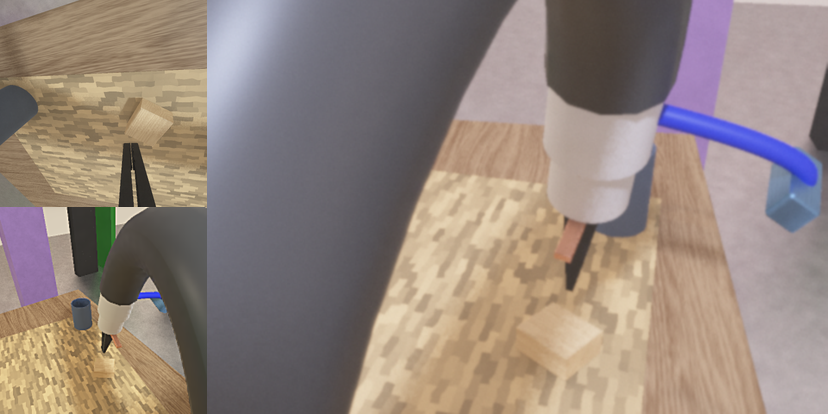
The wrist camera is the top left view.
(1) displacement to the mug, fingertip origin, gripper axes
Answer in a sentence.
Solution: To touch the mug, the robot must shift its gripper 16.8 centimetres to the left, 1.4 centimetres up and 4.8 centimetres forward.
